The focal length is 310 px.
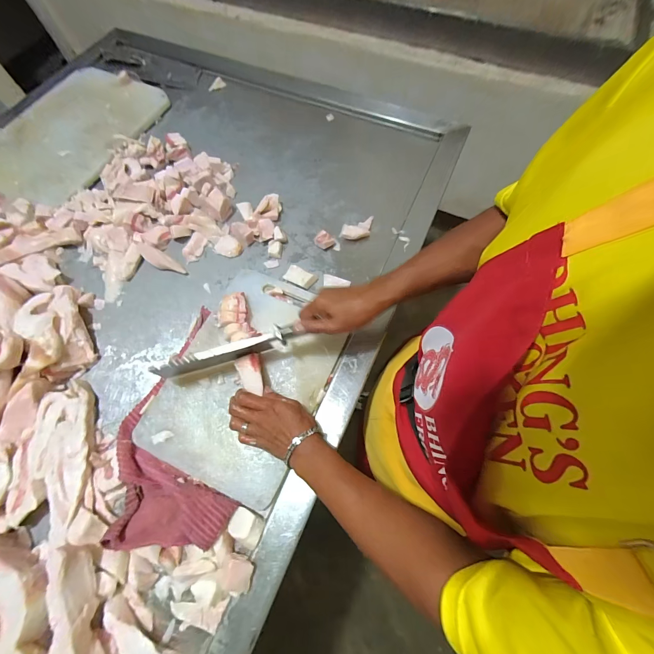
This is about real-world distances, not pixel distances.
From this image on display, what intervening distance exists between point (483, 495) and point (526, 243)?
0.176m

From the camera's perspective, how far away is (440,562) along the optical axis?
0.913 feet

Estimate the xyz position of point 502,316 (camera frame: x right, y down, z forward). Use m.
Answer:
(0.125, -0.008, 0.220)

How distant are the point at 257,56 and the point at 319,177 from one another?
79.8 cm

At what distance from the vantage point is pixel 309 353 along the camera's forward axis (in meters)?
0.519

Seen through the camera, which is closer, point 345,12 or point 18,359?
point 18,359

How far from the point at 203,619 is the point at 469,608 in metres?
0.338

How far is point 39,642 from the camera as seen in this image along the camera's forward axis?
35.2cm

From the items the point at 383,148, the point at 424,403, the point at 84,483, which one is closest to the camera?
the point at 424,403

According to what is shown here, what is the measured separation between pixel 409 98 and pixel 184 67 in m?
0.688

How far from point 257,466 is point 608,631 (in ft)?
1.280

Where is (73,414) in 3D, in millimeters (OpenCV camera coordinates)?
(-378, 130, 458)

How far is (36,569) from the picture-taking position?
0.364 metres

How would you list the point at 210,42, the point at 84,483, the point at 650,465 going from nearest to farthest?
1. the point at 650,465
2. the point at 84,483
3. the point at 210,42

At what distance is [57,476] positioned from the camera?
0.420 metres

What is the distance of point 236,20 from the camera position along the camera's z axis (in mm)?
1005

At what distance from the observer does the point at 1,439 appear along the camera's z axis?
0.431 metres

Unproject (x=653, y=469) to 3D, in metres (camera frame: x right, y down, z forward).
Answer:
(0.142, 0.062, 0.134)

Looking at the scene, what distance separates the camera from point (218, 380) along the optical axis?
49.5cm

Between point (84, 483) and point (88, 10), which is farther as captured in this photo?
point (88, 10)

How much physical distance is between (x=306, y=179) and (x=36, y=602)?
0.801 m

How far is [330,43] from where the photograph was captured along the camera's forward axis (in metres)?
1.012

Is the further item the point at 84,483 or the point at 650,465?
the point at 84,483
